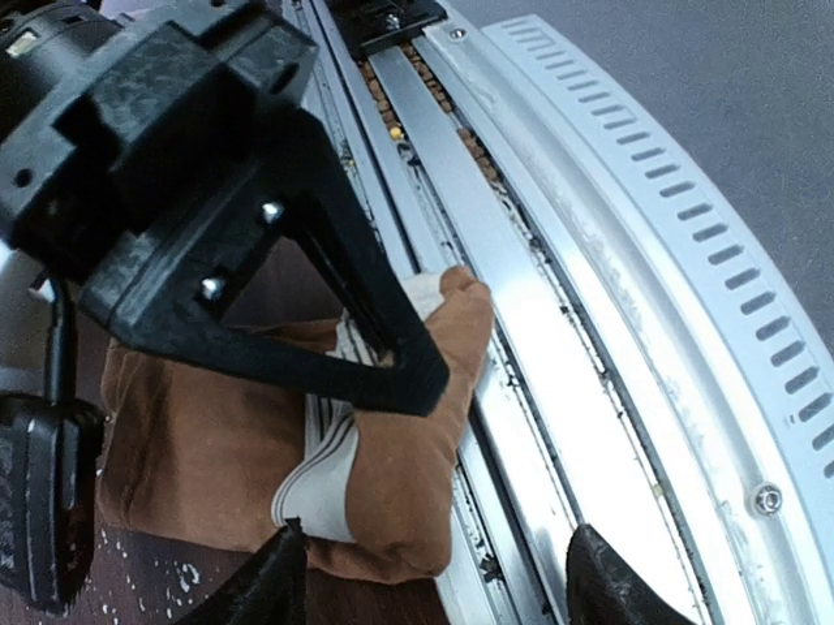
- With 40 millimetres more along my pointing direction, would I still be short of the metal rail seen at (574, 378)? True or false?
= true
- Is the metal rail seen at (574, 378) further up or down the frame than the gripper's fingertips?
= up
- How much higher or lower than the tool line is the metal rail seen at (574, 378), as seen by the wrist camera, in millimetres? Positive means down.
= -12
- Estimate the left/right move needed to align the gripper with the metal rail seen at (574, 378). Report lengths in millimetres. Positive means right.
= +46
